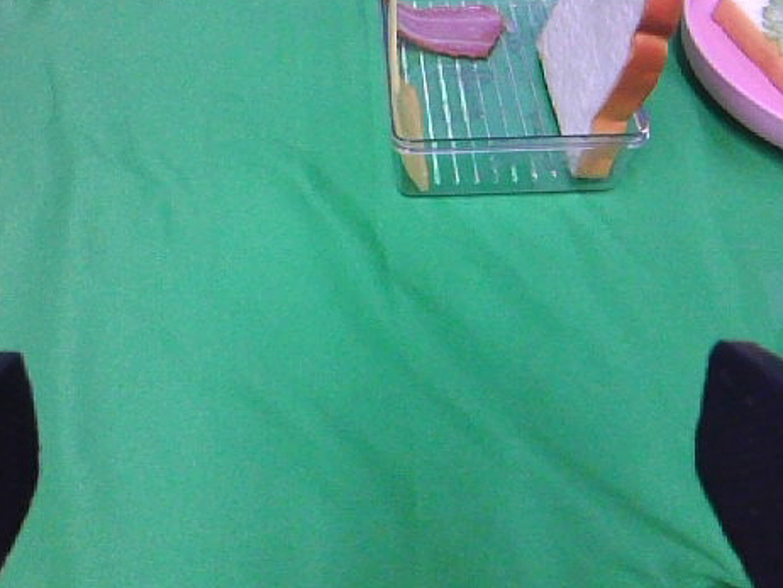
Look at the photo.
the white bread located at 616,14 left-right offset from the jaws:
right: 12.8cm
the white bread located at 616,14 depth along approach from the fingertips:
31.5cm
